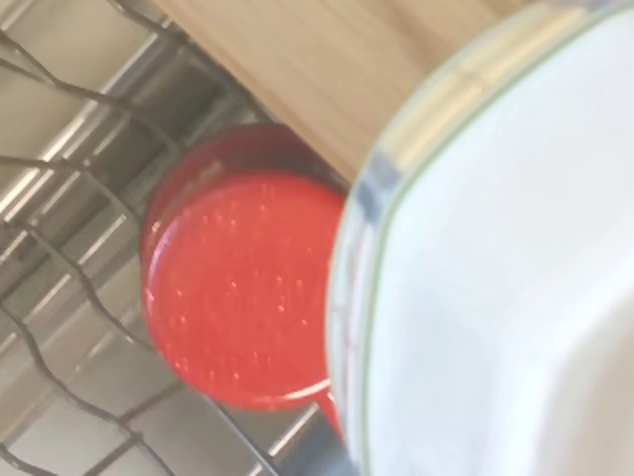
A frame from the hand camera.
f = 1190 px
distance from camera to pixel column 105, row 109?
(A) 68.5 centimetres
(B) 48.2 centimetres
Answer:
(B) 48.2 centimetres
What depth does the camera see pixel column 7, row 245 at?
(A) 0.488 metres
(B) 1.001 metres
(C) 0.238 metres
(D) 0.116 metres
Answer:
(A) 0.488 metres
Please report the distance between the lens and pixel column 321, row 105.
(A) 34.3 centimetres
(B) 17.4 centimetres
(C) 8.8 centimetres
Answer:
(B) 17.4 centimetres
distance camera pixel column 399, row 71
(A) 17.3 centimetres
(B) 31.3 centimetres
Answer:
(A) 17.3 centimetres
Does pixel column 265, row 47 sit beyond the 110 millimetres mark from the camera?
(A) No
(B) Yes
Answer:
(B) Yes
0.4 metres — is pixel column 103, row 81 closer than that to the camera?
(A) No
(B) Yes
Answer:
(A) No
